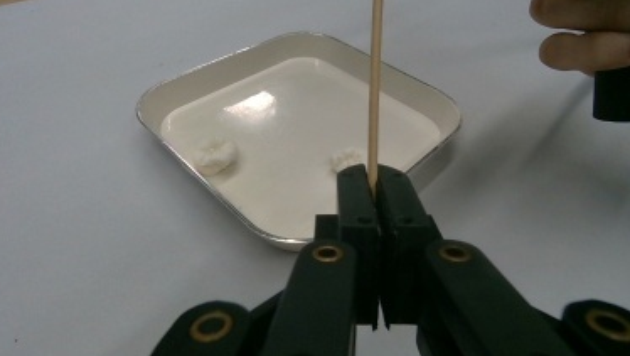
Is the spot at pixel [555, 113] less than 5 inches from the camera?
No.
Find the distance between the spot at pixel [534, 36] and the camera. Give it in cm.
It's about 33.5 centimetres away.
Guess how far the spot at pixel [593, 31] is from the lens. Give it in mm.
Around 131 millimetres.
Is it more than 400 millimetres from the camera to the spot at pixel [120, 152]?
No.
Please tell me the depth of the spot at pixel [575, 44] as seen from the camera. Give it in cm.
Roughly 13.4 centimetres from the viewpoint.
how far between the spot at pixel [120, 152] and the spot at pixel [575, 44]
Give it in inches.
Just about 8.9 inches.
